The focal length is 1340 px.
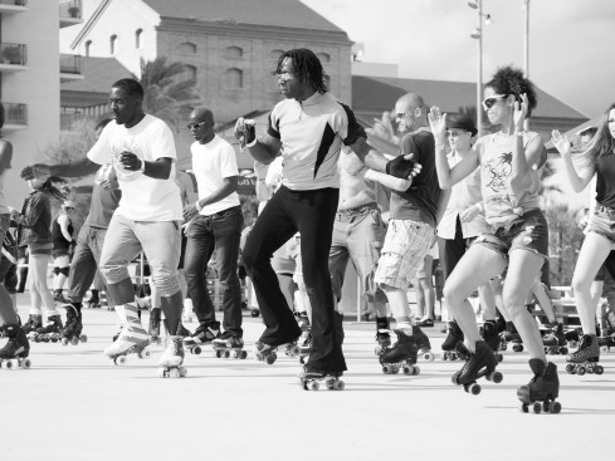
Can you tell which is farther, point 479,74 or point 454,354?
point 479,74

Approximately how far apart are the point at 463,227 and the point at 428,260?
6.47 m

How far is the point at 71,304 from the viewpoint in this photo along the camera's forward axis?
13.6 metres

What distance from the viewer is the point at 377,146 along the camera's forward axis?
44.9 feet

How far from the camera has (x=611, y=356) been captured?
1300 cm

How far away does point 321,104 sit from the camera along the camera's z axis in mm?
8966

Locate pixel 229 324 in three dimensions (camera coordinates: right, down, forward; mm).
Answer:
(-707, 856, 12152)

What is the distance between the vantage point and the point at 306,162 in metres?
8.87

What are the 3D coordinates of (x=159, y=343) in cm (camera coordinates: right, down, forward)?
(-154, 118, 1392)

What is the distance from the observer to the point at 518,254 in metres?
7.82

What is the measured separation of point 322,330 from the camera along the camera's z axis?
349 inches

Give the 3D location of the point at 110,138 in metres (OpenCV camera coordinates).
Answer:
(-1.48, -0.69, 10.02)

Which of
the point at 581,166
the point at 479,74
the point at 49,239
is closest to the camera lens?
the point at 581,166

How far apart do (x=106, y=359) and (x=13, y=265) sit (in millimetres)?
7907

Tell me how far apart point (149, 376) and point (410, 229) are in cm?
230

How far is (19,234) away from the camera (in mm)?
18475

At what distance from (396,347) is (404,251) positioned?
751 millimetres

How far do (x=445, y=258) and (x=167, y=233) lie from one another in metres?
3.37

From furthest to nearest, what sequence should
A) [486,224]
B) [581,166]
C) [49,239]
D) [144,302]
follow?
[144,302] → [49,239] → [581,166] → [486,224]

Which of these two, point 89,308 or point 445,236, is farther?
point 89,308

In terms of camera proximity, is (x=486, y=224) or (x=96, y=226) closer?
(x=486, y=224)

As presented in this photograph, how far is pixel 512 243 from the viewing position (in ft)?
25.9

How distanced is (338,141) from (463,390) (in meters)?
1.85
